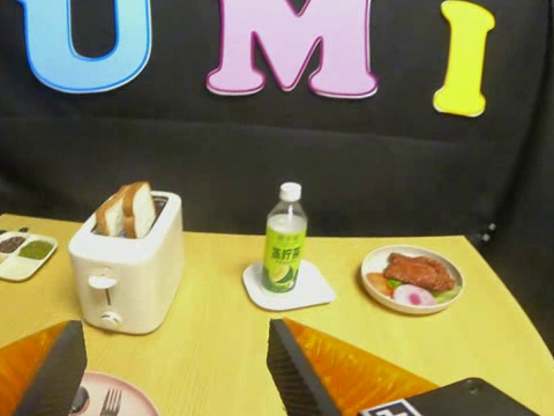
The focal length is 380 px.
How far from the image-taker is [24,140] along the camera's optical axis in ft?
2.42

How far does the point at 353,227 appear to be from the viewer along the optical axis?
3.020 feet

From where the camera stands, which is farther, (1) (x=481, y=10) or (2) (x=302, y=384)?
(1) (x=481, y=10)

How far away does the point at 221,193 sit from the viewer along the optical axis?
845 mm

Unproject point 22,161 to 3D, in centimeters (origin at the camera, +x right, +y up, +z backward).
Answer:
(-61.0, 12.4, -75.9)

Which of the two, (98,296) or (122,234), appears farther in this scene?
(122,234)

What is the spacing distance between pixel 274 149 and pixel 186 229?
0.30 meters

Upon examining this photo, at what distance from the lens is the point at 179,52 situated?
0.69 m

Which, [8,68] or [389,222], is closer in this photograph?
[8,68]

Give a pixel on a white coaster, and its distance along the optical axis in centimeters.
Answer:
(314, 289), 64.6 centimeters

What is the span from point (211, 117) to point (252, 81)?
0.399 feet

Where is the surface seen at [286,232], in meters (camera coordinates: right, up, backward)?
(0.016, -0.043, -0.569)

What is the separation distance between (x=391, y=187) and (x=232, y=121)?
41.4 centimetres

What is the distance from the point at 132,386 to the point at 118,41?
0.72 meters

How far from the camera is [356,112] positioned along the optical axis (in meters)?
0.79

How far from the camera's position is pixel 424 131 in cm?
82.2

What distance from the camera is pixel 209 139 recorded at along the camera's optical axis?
0.78 meters

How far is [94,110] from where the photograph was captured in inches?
28.49
